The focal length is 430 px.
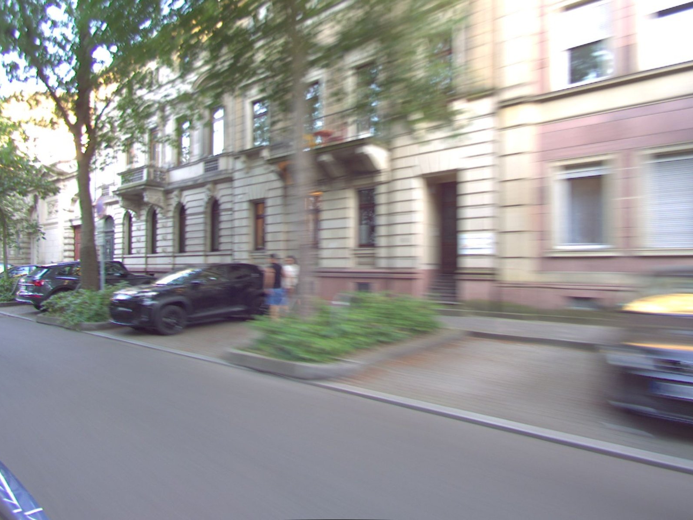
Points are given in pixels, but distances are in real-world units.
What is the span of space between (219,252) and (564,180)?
12987 millimetres

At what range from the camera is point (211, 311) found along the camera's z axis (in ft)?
33.6

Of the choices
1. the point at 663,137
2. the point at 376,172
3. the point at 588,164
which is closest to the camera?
the point at 663,137

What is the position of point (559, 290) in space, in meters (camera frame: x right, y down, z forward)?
(4.75, 0.67, 9.71)

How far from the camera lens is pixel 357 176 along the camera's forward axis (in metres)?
13.3

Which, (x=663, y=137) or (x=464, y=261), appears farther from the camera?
(x=464, y=261)

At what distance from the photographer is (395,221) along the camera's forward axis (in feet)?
40.4

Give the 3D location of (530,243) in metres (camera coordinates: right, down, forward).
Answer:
(4.30, -0.38, 10.14)

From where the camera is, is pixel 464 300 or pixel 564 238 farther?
pixel 464 300

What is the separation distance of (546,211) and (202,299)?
820cm

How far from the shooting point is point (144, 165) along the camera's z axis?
71.1 ft

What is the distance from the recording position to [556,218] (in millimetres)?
9861

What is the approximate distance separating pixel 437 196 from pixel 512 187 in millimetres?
2781

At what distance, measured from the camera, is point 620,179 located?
909 centimetres

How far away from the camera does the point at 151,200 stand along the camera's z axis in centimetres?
1973

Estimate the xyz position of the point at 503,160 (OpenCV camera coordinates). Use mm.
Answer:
(3786, -2335, 10477)

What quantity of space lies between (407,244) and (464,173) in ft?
7.83

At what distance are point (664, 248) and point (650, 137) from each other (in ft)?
7.22

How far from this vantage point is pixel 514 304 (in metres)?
10.2

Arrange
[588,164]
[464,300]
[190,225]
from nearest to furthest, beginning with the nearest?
[588,164] < [464,300] < [190,225]

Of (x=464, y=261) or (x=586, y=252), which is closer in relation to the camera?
(x=586, y=252)

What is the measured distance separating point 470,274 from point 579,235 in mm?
2596

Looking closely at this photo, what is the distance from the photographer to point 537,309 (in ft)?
32.7
